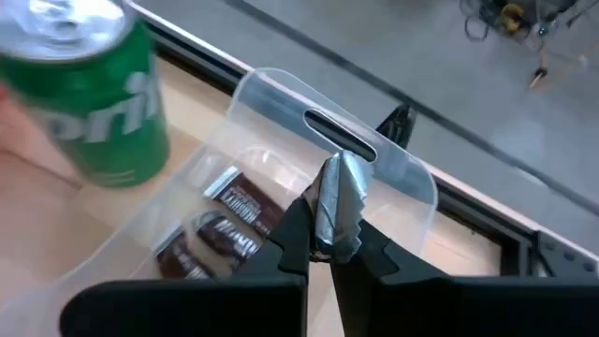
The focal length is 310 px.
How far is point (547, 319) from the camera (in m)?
0.038
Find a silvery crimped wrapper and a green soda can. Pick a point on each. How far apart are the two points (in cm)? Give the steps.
Silvery crimped wrapper: at (335, 193), depth ~ 8.1 cm
Green soda can: at (78, 70), depth ~ 11.9 cm
Gap across the image ~ 10.7 cm
Depth gap = 11.9 - 8.1 = 3.8 cm
Distance = sqrt(gap across the image**2 + depth gap**2) = sqrt(10.7**2 + 3.8**2) = 11.4 cm
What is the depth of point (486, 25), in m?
2.025
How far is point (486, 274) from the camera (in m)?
0.260
